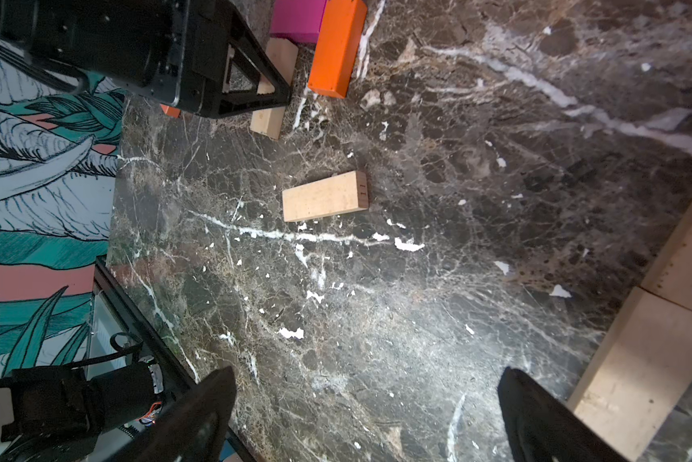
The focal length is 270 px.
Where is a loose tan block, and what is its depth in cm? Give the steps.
Location: (324, 196)
Endpoints: (321, 179), (328, 216)
Size in pixels = sqrt((328 - 321)**2 + (216 - 179)**2) = 38 px
True size ~ 2.6 cm
Depth = focal length * true size / size in pixels = 270 * 2.6 / 38 = 18.5 cm
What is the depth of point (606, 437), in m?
0.118
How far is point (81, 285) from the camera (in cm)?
52.9
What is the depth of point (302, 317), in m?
0.235
